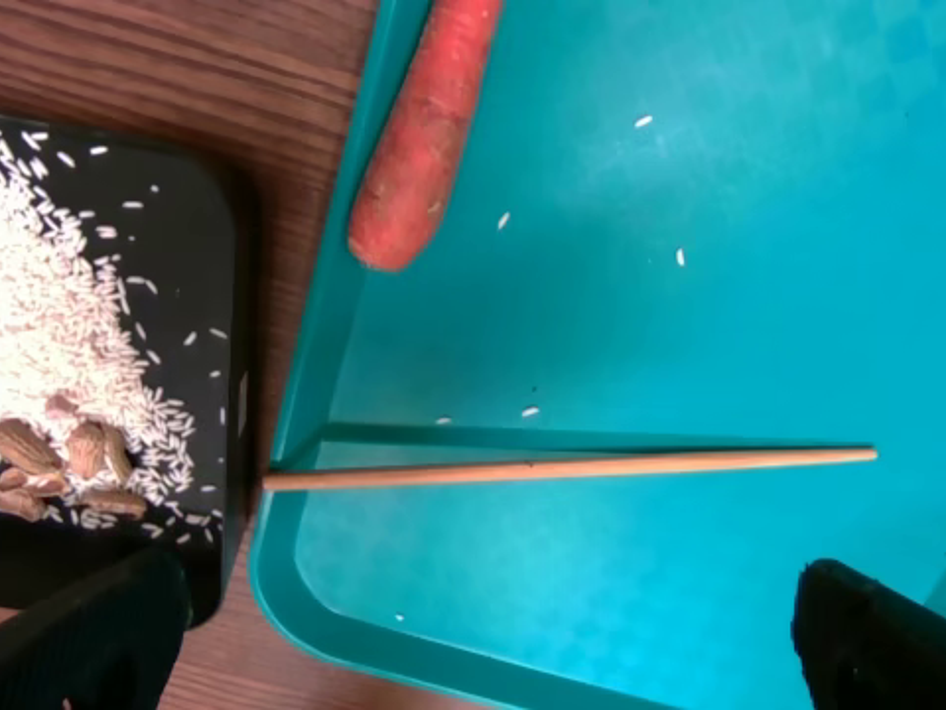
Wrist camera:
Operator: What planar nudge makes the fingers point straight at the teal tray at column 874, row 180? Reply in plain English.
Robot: Shift it 0.131 m right and 0.030 m up.
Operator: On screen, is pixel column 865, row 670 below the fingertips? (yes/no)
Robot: Yes.
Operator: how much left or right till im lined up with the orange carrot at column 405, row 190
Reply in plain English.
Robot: My estimate is 0.027 m left.
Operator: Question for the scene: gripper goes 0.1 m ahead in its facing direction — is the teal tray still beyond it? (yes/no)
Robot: yes
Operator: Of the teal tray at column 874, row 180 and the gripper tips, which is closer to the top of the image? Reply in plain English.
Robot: The teal tray at column 874, row 180 is nearer the top of the image than the gripper tips.
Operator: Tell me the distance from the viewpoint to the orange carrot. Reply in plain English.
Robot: That's 0.200 m.
